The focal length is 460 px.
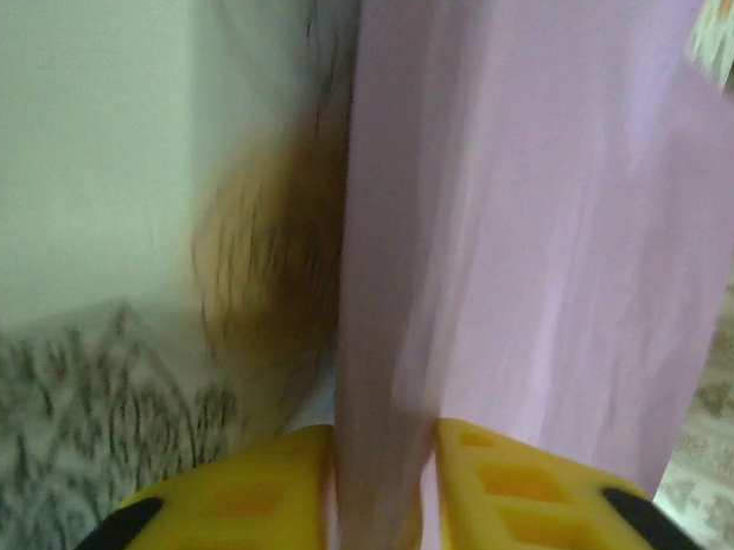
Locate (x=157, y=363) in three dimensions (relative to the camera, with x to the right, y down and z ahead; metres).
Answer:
(-0.030, 0.013, 0.066)

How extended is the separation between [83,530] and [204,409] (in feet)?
0.07

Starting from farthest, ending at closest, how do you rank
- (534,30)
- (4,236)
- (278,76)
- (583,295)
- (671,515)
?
(671,515) > (583,295) > (534,30) > (278,76) > (4,236)

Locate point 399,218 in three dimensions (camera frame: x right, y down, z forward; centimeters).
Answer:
(0.5, -1.0, 7.8)

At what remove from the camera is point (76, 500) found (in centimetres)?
6.3

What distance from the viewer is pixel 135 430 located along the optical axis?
0.219 feet

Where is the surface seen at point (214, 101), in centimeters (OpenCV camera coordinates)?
(-2.1, -2.3, 6.2)

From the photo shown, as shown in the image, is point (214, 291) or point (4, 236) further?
point (214, 291)

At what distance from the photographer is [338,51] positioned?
0.08 meters

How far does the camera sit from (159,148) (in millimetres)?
58

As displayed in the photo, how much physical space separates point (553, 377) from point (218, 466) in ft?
0.51

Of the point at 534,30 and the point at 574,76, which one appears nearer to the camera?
the point at 534,30

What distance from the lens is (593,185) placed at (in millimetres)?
177

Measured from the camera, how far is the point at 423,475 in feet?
0.30

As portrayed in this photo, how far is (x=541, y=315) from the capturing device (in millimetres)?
169

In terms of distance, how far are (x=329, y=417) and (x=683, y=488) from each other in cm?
70.3

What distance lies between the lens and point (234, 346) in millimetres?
77

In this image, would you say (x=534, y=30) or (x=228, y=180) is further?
(x=534, y=30)

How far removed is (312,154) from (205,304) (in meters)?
0.03

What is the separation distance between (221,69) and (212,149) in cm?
1.1

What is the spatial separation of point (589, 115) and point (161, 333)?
156 millimetres

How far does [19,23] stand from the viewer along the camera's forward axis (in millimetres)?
45

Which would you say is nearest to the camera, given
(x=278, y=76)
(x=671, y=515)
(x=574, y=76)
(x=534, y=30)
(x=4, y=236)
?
(x=4, y=236)
